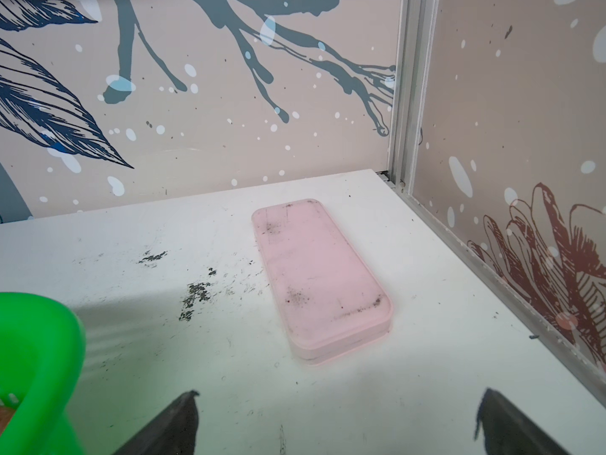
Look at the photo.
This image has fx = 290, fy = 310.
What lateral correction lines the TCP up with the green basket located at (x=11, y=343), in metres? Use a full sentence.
Lining my fingers up with the green basket located at (x=11, y=343) takes a sideways move of 0.163m left.

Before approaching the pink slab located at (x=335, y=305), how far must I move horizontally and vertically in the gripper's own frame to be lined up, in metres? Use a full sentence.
Aligning the claw with the pink slab located at (x=335, y=305) in the gripper's own frame takes 0.002m left and 0.059m down.

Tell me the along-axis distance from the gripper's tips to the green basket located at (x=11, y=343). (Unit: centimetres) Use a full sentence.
The remaining forward travel before the fingers are even with the green basket located at (x=11, y=343) is 4.6cm.

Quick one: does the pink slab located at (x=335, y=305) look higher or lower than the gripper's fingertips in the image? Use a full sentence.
The pink slab located at (x=335, y=305) is higher in the image.

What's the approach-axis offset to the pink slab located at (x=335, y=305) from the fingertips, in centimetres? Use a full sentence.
In the pointing direction, the distance still to close between the jaws and the pink slab located at (x=335, y=305) is 12.3cm.

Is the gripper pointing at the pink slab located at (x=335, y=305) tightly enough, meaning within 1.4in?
No

